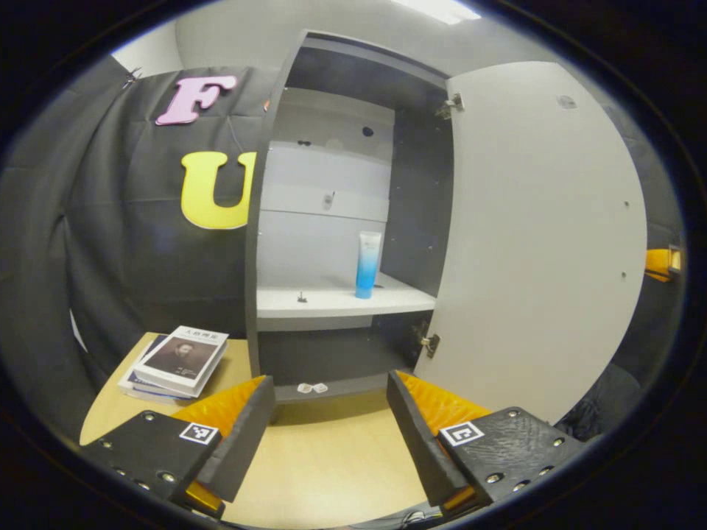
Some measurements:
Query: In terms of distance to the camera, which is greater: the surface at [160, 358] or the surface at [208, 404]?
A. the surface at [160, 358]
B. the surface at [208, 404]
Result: A.
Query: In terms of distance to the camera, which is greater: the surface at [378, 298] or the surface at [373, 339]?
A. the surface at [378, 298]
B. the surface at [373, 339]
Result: B.
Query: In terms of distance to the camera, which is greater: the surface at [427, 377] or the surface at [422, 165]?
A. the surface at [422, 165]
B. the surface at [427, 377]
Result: A.
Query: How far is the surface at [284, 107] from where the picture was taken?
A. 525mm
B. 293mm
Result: A.
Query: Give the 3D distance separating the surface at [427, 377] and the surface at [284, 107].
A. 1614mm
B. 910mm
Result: B.
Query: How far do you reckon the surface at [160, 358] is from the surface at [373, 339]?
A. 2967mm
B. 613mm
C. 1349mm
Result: B.
